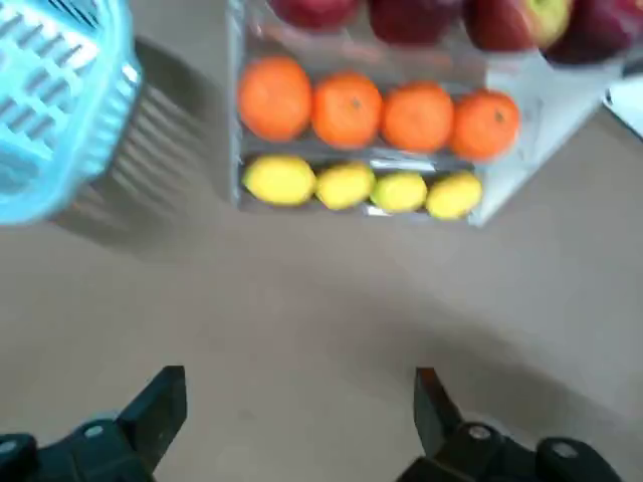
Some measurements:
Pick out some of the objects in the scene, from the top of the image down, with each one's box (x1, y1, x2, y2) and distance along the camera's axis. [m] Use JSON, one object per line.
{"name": "blue plastic basket", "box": [0, 0, 142, 225], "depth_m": 0.464}
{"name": "red apple", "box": [464, 0, 574, 52], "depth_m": 0.284}
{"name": "red apple", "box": [544, 0, 643, 65], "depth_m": 0.276}
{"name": "orange fruit", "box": [237, 56, 312, 143], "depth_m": 0.352}
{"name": "orange fruit", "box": [312, 72, 383, 149], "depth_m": 0.375}
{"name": "orange fruit", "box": [382, 82, 454, 153], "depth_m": 0.380}
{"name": "orange fruit", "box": [450, 89, 520, 164], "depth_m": 0.396}
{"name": "yellow lemon", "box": [243, 155, 315, 206], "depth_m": 0.467}
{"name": "yellow lemon", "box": [316, 162, 375, 210], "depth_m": 0.491}
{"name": "yellow lemon", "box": [426, 172, 483, 220], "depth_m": 0.524}
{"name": "yellow lemon", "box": [371, 172, 427, 213], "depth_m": 0.508}

